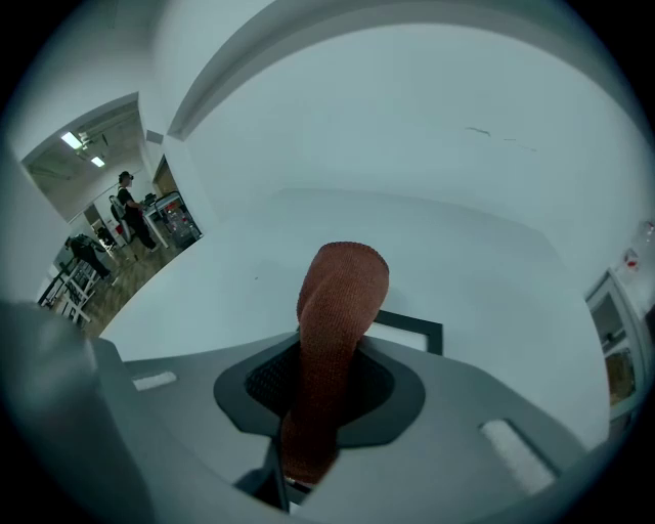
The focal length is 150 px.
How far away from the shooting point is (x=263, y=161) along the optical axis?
716 millimetres

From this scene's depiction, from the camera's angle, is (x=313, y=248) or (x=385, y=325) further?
(x=313, y=248)

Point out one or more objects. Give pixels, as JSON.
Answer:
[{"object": "rust-red cloth", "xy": [338, 308]}]

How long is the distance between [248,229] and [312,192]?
0.266 m

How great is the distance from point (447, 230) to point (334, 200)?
0.312 m

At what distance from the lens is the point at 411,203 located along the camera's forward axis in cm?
39.4

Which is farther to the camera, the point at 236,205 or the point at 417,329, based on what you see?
the point at 236,205

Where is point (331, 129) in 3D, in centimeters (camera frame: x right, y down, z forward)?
(1.4, -47.4, 47.2)

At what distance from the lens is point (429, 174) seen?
0.414m

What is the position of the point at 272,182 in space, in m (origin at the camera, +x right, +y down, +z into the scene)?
(-0.302, -0.419, 0.781)

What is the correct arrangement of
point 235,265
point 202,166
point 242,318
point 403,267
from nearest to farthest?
point 242,318
point 403,267
point 235,265
point 202,166

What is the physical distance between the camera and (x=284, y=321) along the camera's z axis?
0.175m

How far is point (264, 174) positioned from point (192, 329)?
0.847 m

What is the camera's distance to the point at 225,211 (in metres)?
1.260

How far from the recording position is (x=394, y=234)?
0.282 m

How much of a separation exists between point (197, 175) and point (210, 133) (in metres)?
0.670

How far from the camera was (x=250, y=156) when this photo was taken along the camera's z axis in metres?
0.734

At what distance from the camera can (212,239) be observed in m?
0.351
